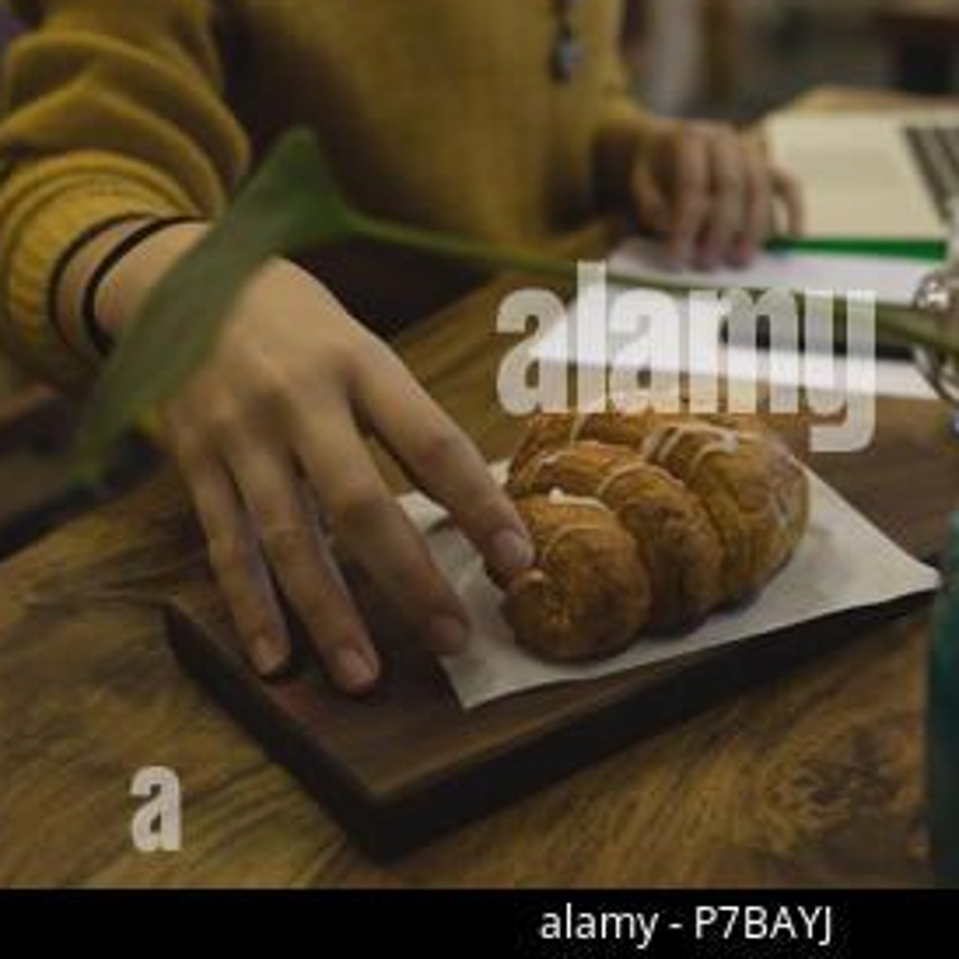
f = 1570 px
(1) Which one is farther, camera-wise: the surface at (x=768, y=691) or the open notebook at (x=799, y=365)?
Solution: The open notebook at (x=799, y=365)
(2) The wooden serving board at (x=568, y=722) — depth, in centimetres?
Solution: Roughly 47.6cm
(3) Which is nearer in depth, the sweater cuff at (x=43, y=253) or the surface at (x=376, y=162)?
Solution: The sweater cuff at (x=43, y=253)
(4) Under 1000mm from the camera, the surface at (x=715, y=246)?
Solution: Yes
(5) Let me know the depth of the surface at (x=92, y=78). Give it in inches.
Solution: Roughly 26.9in
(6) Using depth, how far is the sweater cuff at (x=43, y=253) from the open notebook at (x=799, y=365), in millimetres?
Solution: Roughly 321mm
